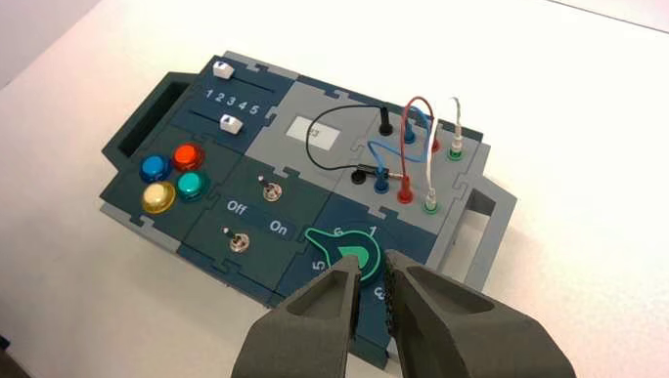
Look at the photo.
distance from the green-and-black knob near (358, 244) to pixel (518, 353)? 0.251 m or so.
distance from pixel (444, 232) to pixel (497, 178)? 0.119 m or so.
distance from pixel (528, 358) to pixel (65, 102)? 0.691 m or so.
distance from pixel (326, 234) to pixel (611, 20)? 0.440 m or so.
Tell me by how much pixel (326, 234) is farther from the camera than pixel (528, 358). Pixel (326, 234) is farther by 0.259 m.
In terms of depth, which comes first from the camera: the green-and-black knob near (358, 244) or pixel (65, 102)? It looks like the green-and-black knob near (358, 244) is nearer.
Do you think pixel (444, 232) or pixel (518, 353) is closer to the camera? Looks like pixel (518, 353).
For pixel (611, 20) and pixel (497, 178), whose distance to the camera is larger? Pixel (611, 20) is more distant.
